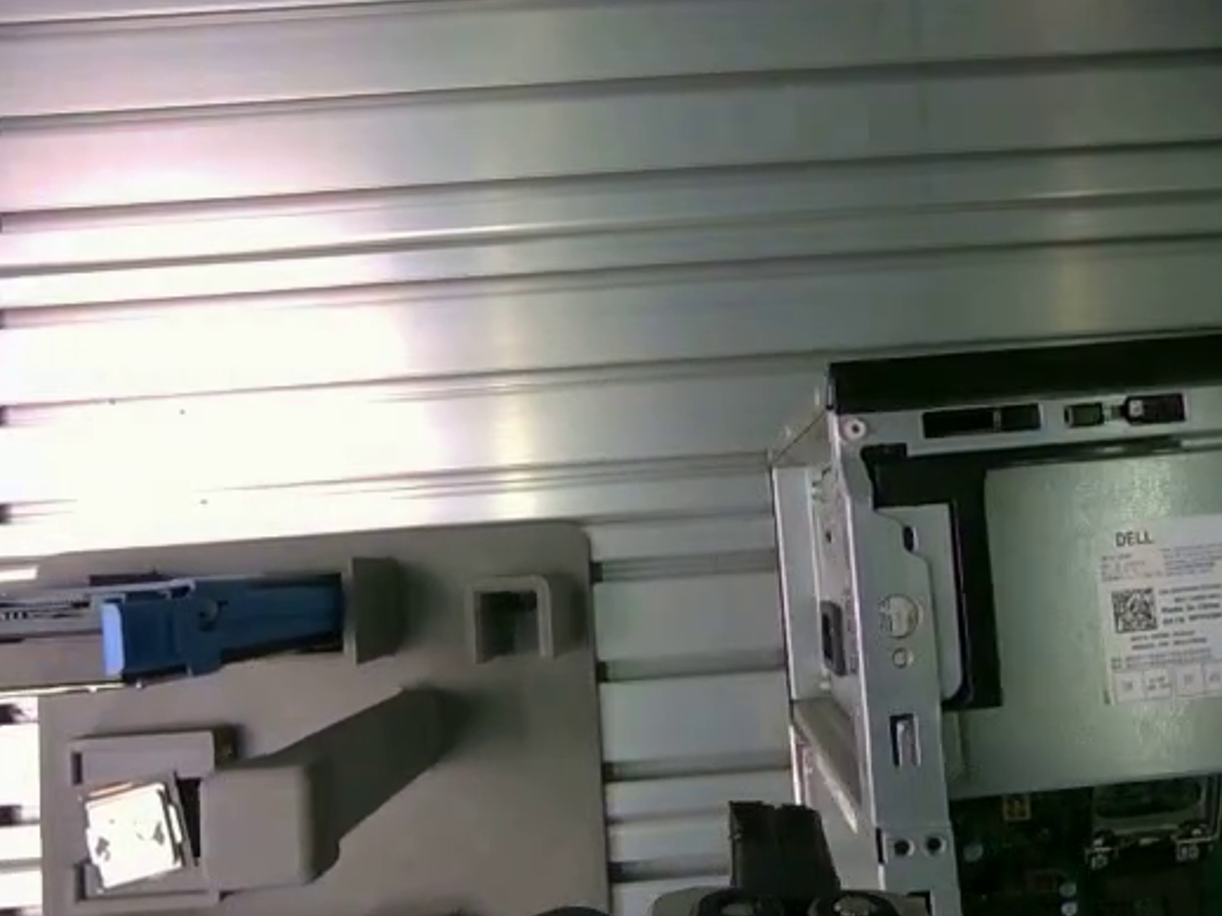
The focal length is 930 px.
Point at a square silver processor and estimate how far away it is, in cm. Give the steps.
Location: (135, 820)
Edges: (87, 843), (182, 822)
Span in the image = √((182 - 87)² + (843 - 822)²) = 97 px
Physical span ≈ 3.5 cm
Distance from the camera = focal length × physical span / span in the image = 930 × 3.5 / 97 = 33.6 cm
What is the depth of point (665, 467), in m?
0.377
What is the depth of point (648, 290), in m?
0.381
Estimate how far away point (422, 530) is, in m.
0.371
